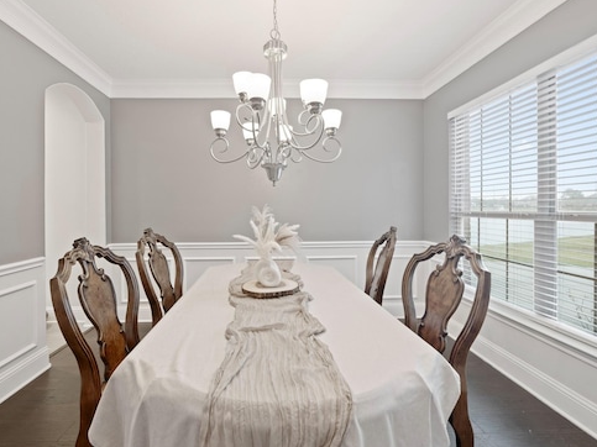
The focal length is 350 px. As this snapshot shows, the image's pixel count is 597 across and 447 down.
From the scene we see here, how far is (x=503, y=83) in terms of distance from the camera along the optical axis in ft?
8.77

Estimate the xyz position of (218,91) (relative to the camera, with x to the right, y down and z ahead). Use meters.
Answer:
(-0.87, -1.42, 3.64)

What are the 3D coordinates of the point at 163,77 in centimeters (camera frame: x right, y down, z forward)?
(-140, -152, 345)

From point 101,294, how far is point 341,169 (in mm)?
2957

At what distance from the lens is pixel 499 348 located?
2.77 metres

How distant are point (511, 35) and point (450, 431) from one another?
2622 mm

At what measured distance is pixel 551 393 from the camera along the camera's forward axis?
230 centimetres

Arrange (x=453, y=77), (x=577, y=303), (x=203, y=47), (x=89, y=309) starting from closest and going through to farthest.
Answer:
(x=89, y=309) → (x=577, y=303) → (x=203, y=47) → (x=453, y=77)

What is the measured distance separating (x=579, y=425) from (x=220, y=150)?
3447 mm

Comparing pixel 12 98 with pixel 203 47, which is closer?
pixel 12 98

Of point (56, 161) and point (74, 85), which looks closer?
point (74, 85)

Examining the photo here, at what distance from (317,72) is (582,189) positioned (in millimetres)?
2339

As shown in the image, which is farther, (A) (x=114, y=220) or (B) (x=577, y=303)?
(A) (x=114, y=220)

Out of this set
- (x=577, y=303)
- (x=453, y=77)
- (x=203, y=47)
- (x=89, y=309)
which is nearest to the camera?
(x=89, y=309)

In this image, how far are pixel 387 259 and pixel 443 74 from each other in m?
2.20

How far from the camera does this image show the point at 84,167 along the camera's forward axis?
348 cm

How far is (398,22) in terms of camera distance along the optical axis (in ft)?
8.34

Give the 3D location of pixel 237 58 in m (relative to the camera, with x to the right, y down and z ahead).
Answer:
(-0.55, -1.49, 3.04)

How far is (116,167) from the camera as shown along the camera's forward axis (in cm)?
361

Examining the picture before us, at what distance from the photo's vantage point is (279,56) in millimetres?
1968

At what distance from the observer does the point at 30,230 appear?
242 centimetres

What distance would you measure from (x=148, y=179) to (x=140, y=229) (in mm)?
547

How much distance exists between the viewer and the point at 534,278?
2479 mm
